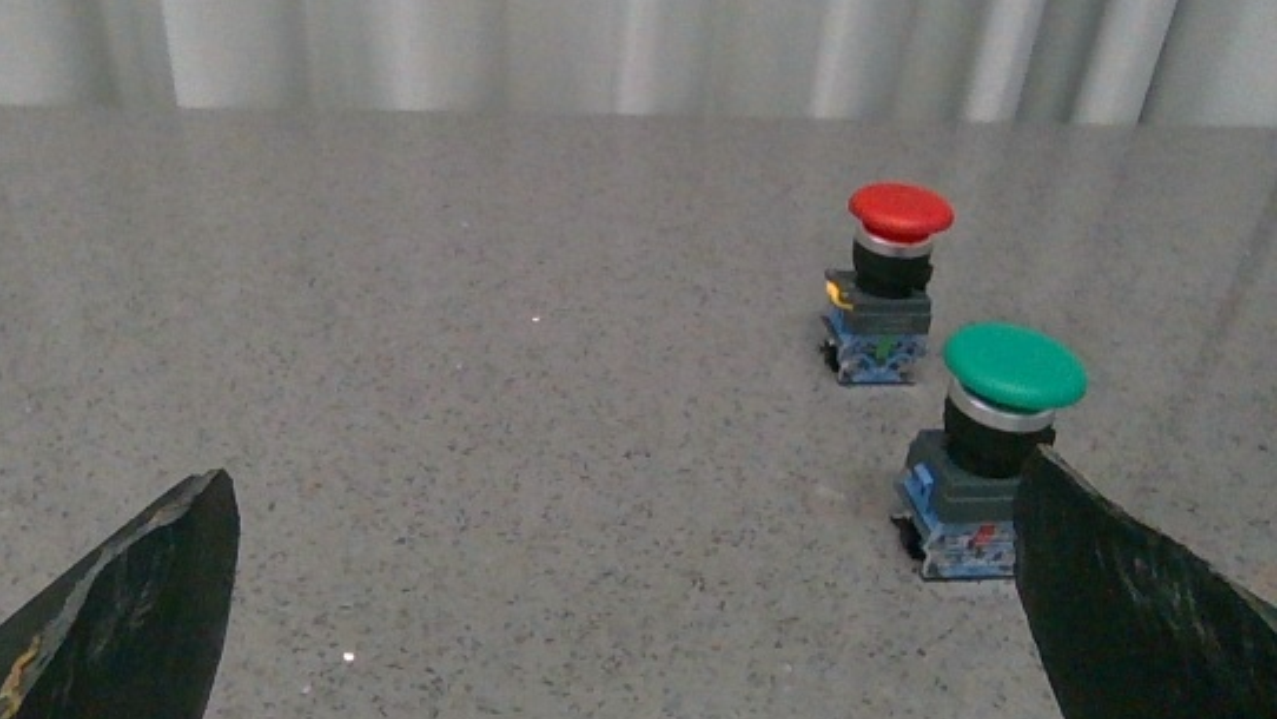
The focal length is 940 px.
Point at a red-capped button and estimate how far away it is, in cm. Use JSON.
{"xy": [896, 210], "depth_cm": 35.3}
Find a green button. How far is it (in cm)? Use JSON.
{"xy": [1019, 368], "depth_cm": 26.2}
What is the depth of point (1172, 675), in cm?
7.7
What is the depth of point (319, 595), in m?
0.28
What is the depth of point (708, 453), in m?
0.34
